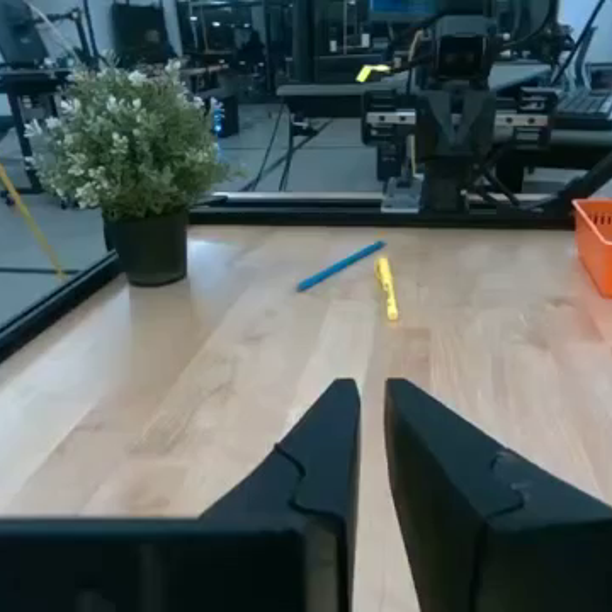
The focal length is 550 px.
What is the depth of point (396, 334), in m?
0.470
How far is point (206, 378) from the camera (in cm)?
42.1
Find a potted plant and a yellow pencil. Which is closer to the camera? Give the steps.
Potted plant: pixel (124, 160), depth ~ 47.9 cm
Yellow pencil: pixel (385, 277), depth ~ 56.7 cm
Comparison: 47.9 < 56.7
Closer to the camera: potted plant
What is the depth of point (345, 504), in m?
0.063
